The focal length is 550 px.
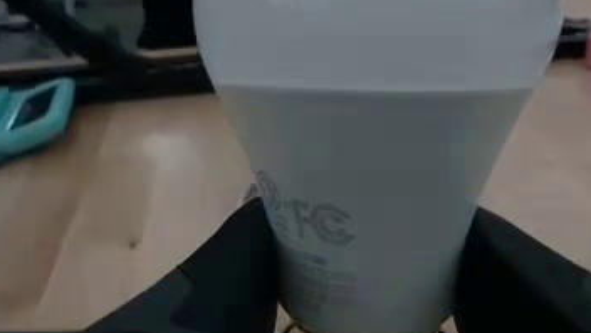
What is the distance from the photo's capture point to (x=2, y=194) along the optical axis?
0.355 m

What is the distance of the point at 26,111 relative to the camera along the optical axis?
431 mm

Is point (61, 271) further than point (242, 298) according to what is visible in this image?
Yes

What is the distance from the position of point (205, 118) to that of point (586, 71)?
36.7 cm

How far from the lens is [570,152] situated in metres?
0.366

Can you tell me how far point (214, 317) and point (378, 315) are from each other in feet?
0.105

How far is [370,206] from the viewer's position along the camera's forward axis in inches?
2.96

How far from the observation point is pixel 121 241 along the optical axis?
29.9cm

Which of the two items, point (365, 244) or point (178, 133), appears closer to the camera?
point (365, 244)

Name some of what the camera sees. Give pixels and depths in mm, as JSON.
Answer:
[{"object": "bulb", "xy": [375, 73], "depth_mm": 65}]

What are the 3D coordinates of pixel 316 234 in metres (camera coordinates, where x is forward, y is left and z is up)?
(0.080, -0.003, -0.010)

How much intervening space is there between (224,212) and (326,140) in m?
0.255

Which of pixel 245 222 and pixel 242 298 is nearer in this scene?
pixel 242 298

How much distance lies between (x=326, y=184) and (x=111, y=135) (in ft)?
1.264

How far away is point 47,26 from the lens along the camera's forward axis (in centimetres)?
47.4

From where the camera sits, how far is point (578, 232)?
285 mm

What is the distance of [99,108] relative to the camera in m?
0.484

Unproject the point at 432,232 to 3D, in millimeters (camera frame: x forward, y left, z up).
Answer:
(80, -20, -10)
